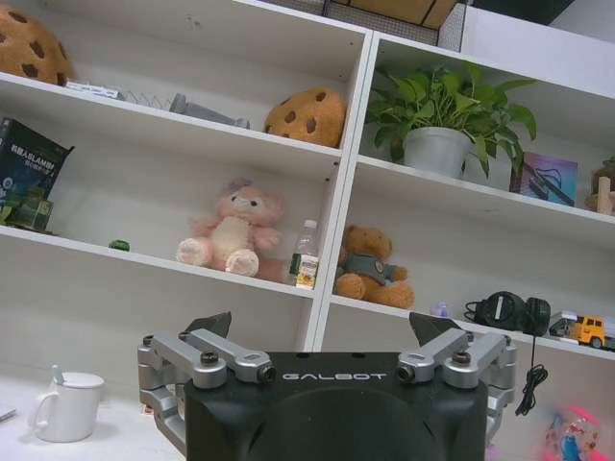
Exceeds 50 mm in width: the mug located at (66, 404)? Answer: Yes
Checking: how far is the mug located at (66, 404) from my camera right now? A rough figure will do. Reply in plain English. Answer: The distance from the camera to the mug located at (66, 404) is 648 mm.
